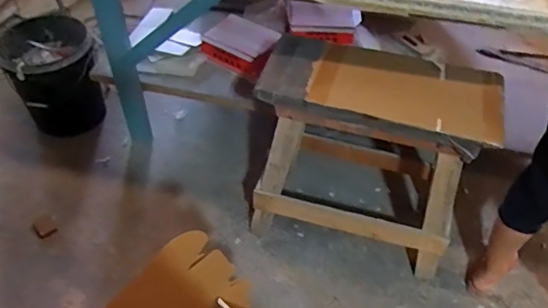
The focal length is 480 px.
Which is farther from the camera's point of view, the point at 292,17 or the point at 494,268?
the point at 292,17

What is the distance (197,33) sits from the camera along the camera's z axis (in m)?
1.88

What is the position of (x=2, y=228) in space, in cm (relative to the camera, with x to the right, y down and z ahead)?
(-95.8, 26.4, 170.0)

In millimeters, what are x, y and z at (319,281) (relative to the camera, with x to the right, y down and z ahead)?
(145, 412, 1550)

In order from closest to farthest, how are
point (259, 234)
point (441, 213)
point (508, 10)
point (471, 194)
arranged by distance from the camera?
point (508, 10)
point (441, 213)
point (259, 234)
point (471, 194)

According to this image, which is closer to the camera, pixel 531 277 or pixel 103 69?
pixel 531 277

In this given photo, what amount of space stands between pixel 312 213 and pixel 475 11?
0.76 m

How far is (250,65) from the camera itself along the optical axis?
68.40 inches

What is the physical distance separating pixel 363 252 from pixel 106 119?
3.901ft

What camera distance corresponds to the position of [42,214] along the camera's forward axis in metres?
1.74

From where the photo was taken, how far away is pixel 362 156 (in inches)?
68.55

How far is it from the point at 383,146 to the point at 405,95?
580 mm

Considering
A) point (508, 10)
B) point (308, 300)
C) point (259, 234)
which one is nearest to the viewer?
point (508, 10)

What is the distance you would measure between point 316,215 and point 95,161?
902mm

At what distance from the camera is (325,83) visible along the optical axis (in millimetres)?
1227

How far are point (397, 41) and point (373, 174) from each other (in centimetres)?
60.7

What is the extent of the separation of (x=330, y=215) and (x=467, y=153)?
508 mm

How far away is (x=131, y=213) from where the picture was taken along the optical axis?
168.8cm

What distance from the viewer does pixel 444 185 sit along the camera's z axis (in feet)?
4.21

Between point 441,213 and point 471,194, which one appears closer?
point 441,213

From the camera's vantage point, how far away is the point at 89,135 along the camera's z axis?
2.09 m

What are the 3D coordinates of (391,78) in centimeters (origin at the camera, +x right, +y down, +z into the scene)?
(30.9, -19.9, 126.6)

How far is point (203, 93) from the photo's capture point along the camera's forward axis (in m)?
1.78
